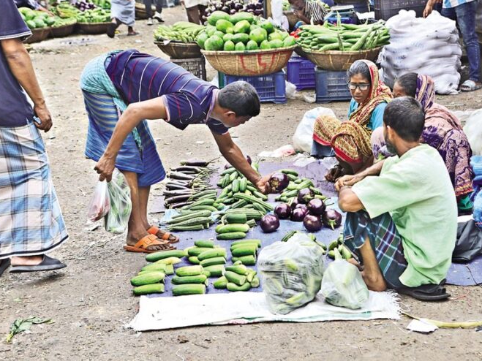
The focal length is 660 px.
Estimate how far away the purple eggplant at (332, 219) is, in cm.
517.2
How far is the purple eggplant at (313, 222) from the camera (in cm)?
512.9
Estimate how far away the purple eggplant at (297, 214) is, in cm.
534.4
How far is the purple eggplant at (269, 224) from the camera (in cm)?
512.5
